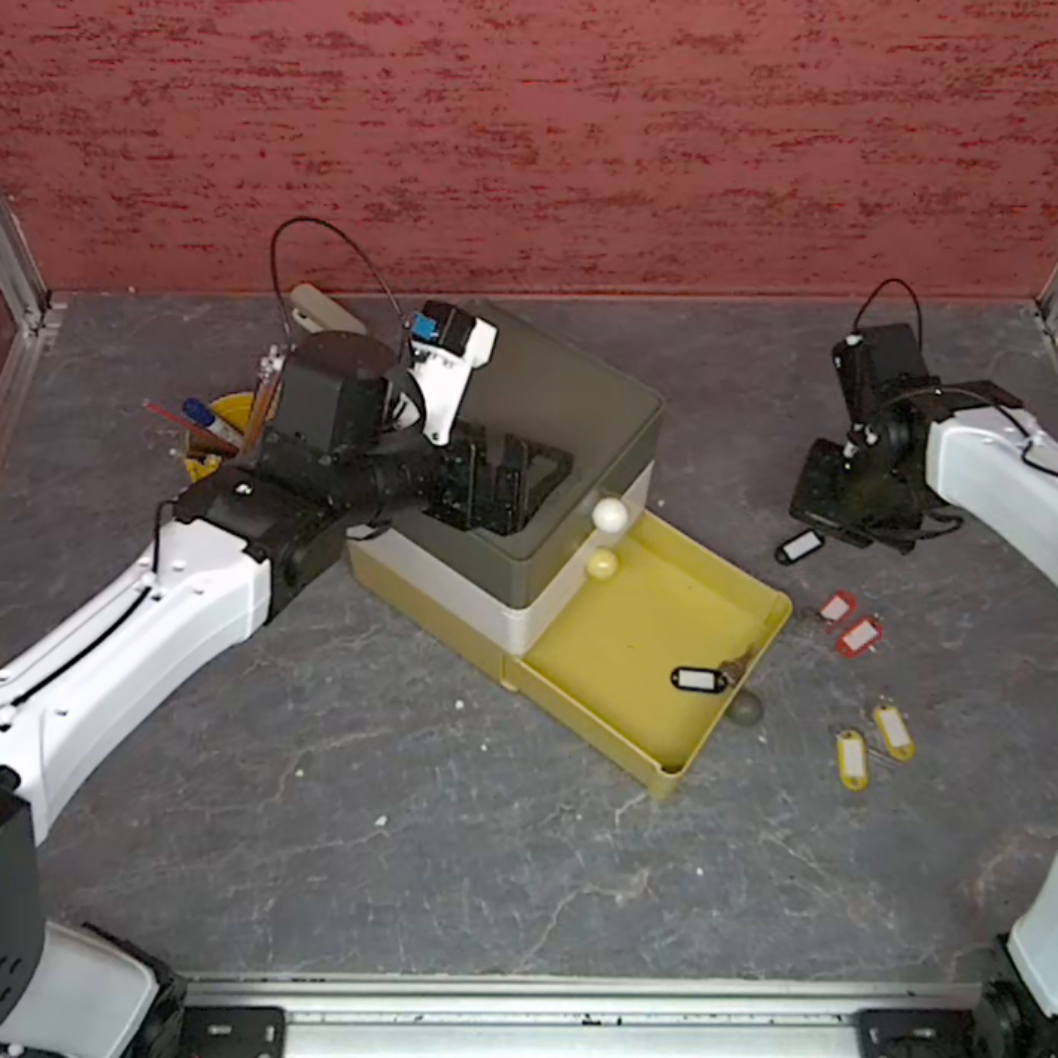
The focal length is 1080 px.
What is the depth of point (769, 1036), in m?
0.780
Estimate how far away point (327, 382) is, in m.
0.619
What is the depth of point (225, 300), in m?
1.228
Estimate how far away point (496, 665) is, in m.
0.914
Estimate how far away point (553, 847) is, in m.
0.858
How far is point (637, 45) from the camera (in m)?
1.016
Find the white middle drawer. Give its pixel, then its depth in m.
(437, 572), 0.847 m
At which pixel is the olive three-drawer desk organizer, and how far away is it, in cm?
(491, 595), 82.8 cm
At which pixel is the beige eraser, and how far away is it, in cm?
(310, 307), 118.4 cm
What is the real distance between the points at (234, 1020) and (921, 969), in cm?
50.4
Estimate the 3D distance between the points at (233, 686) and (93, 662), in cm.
46.4
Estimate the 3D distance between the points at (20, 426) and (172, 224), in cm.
27.1
